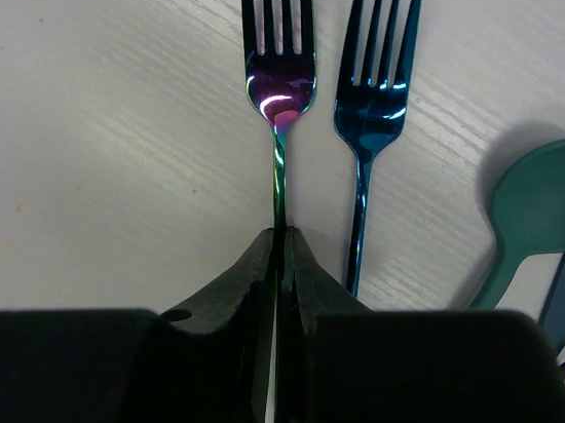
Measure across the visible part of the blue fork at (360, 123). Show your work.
Physical size ≈ 2.2 cm
Edge pixels: (334, 120), (402, 129)
Size in the image = √((402 − 334)² + (129 − 120)²) = 69 px
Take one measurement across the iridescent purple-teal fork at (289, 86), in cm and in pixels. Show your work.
Physical size ≈ 2.2 cm
Edge pixels: (247, 88), (314, 85)
Size in the image = √((314 − 247)² + (88 − 85)²) = 67 px
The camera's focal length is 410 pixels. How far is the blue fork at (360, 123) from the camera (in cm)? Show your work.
Depth = focal length × physical size / size in the image = 410 × 2.2 / 69 = 13.1 cm
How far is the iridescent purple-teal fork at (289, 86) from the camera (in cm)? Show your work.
Depth = focal length × physical size / size in the image = 410 × 2.2 / 67 = 13.5 cm
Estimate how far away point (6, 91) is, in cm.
14.6
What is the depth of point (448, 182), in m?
0.141
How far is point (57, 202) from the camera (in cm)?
15.5
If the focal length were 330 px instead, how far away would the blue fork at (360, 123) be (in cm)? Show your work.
Depth = focal length × physical size / size in the image = 330 × 2.2 / 69 = 10.5 cm
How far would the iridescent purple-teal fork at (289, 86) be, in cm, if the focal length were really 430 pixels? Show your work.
Depth = focal length × physical size / size in the image = 430 × 2.2 / 67 = 14.1 cm
